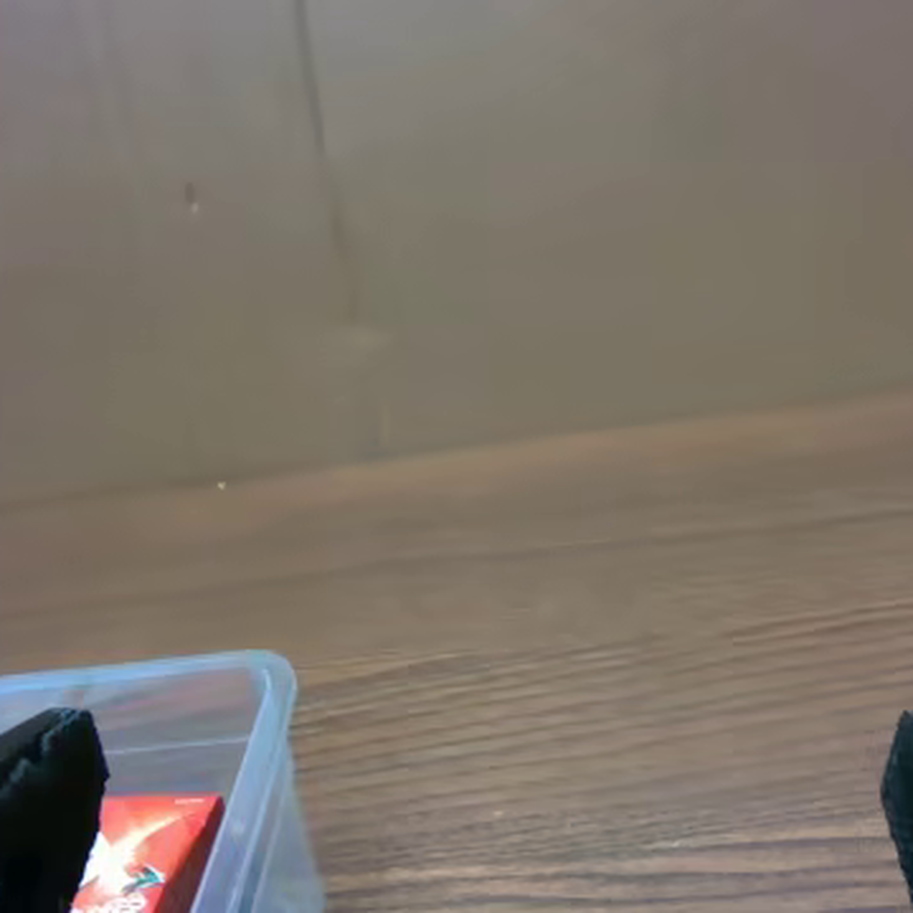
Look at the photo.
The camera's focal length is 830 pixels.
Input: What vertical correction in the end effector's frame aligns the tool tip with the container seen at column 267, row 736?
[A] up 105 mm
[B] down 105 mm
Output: [B] down 105 mm
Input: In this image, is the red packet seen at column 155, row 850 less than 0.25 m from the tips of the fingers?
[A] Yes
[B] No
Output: [A] Yes
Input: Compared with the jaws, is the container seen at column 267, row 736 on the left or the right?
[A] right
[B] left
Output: [B] left
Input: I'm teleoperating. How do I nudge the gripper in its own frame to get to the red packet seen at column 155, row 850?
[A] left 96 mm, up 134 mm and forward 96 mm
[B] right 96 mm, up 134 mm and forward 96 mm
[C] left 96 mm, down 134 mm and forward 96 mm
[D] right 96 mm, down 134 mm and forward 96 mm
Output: [C] left 96 mm, down 134 mm and forward 96 mm
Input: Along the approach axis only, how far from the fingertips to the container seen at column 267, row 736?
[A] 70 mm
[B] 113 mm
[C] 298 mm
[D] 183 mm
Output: [B] 113 mm
